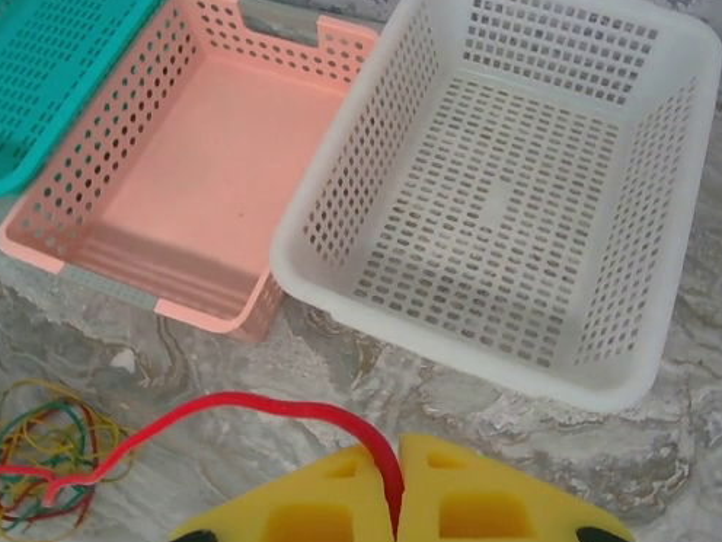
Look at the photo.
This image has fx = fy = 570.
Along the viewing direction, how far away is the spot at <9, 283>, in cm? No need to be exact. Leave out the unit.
51
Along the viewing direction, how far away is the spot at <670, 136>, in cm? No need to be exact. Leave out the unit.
44
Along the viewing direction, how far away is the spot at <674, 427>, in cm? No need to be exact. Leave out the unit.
43
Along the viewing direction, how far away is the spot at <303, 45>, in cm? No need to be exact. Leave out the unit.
53
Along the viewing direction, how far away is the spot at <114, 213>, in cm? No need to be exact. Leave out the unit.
53
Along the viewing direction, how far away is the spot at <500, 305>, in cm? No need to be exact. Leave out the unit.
47
